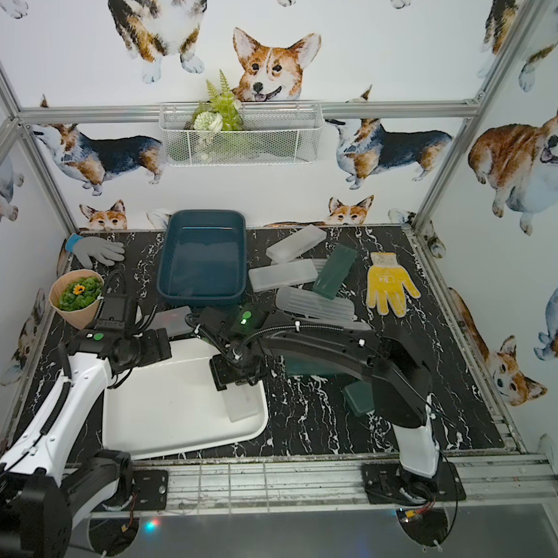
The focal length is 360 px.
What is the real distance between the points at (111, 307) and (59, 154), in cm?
62.0
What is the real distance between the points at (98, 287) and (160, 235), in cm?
33.3
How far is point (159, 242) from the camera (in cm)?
120.9
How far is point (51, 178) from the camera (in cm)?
109.1
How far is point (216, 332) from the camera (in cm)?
66.0
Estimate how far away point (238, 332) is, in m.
0.598
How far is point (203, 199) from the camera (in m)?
1.211
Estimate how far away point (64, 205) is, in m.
1.168
